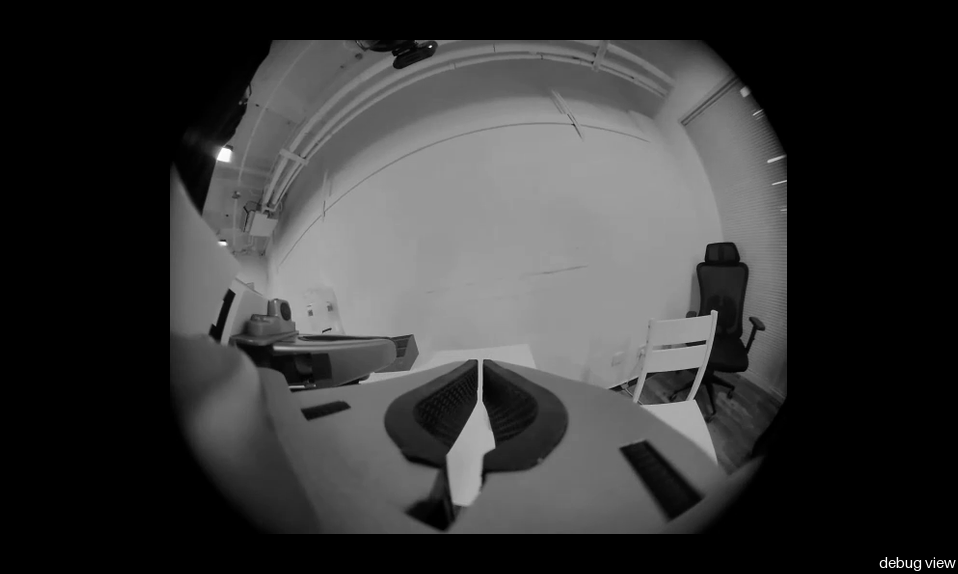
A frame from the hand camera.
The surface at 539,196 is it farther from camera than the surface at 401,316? no
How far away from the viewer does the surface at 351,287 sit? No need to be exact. Seen from the camera, the surface at 351,287 lies at a depth of 105 cm.
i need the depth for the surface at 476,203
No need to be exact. The distance between the lens and the surface at 476,203 is 82 cm.
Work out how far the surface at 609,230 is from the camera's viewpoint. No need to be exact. The camera depth at the surface at 609,230 is 70 cm.
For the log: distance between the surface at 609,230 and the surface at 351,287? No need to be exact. distance from the surface at 609,230 to the surface at 351,287 is roughly 202 cm
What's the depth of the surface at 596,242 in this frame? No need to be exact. Looking through the camera, the surface at 596,242 is about 73 cm away.
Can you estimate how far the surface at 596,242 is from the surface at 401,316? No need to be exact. The surface at 401,316 and the surface at 596,242 sit about 140 cm from each other.
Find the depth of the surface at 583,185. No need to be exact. In camera coordinates, the surface at 583,185 has a depth of 69 cm.
